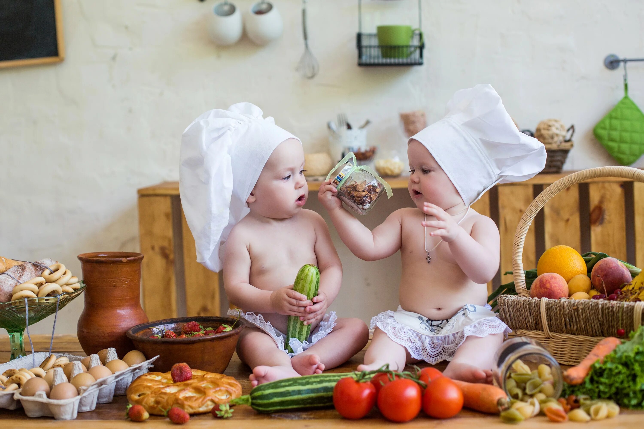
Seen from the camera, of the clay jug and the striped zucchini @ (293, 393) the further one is the clay jug.
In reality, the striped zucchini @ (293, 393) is 5 cm wide.
